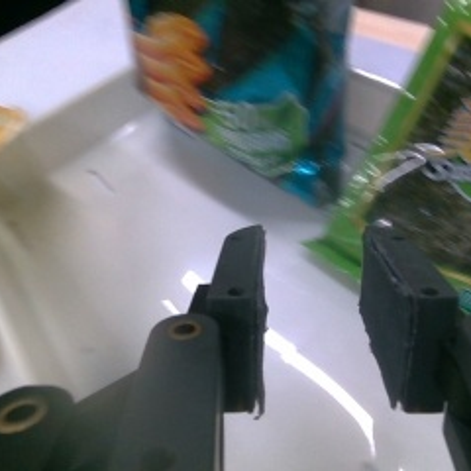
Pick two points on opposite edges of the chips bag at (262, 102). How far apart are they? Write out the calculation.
Physical span: about 9.1 cm
Edge pixels: (157, 102), (342, 102)
Span in the image = 342 - 157 = 185 px
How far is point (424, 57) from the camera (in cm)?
17.8
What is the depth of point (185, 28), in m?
0.168
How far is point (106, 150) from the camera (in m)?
0.282
